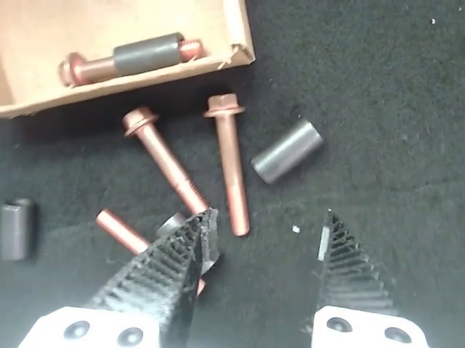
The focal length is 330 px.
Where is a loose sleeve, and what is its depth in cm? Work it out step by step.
Location: (287, 151)
Opposite edges: (258, 175), (315, 129)
Apparent span = sqrt((315 - 258)**2 + (175 - 129)**2) = 73 px
Actual span ~ 3.6 cm
Depth = focal length * actual span / apparent span = 330 * 3.6 / 73 = 16.3 cm
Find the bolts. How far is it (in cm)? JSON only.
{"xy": [163, 156], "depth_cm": 17.4}
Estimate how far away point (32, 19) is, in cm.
18.6
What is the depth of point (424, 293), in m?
0.17
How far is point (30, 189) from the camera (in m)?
0.22
